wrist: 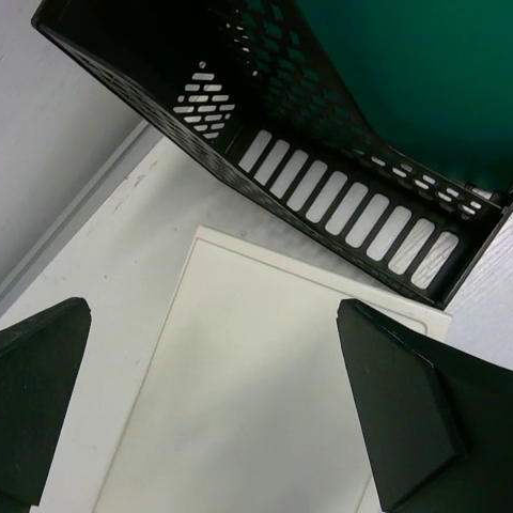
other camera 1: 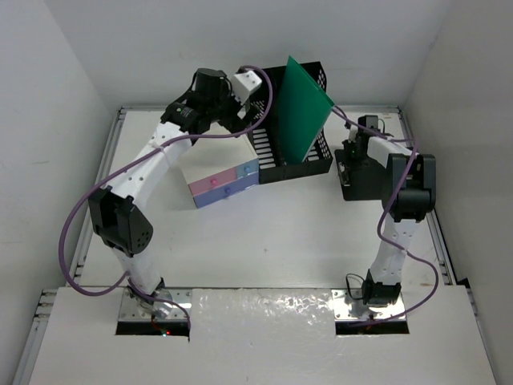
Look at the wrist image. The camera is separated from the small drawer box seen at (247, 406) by 267 millimetres.
